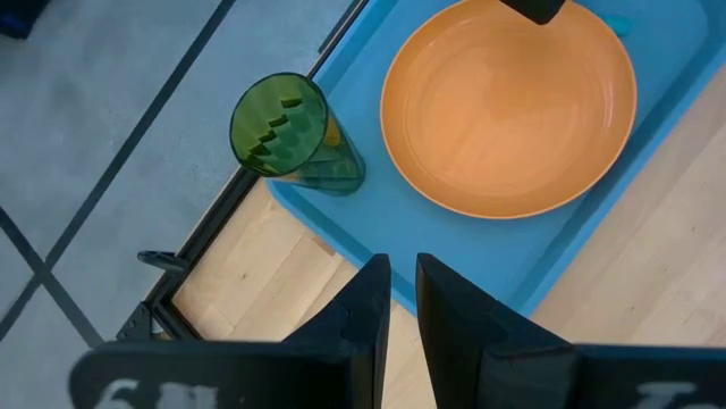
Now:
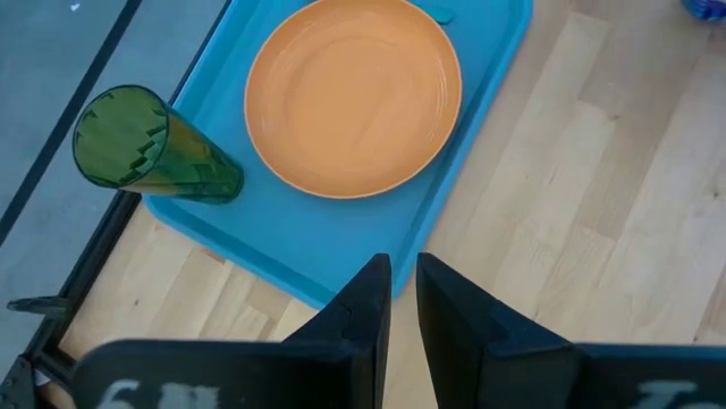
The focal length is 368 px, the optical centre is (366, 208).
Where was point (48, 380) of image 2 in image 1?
[161, 329]
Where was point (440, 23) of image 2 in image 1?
[614, 32]
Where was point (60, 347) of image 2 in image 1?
[173, 302]
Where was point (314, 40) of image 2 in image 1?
[464, 36]
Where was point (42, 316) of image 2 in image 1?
[163, 271]
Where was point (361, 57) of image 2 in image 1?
[513, 61]
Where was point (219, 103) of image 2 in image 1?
[350, 91]
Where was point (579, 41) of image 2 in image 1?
out of view
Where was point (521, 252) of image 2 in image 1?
[670, 312]
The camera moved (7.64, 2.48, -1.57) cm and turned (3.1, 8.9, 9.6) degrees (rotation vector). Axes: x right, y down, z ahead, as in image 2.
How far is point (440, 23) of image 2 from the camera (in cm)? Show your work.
In image 1: (614, 32)
Lens distortion: small
Without the rotation = (614, 32) rotated by (-3.1, -8.9, -9.6) degrees = (507, 38)
Parallax in x = 507 - 440 = 67 px
Pixels from centre = 507 - 366 = 141 px
Depth = (focal length · move right - pixels from centre · move ahead) / parallax = (368 · 7.64 - 141 · (-1.57)) / 67 = (2811.52 - (-221.37)) / 67 = 3032.89 / 67 = 45.3 cm
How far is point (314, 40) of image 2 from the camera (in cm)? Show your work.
In image 1: (464, 36)
Lens distortion: small
Without the rotation = (464, 36) rotated by (-3.1, -8.9, -9.6) degrees = (377, 55)
Parallax in x = 377 - 314 = 63 px
Pixels from centre = 377 - 366 = 11 px
Depth = (focal length · move right - pixels from centre · move ahead) / parallax = (368 · 7.64 - 11 · (-1.57)) / 63 = (2811.52 - (-17.27)) / 63 = 2828.79 / 63 = 44.9 cm
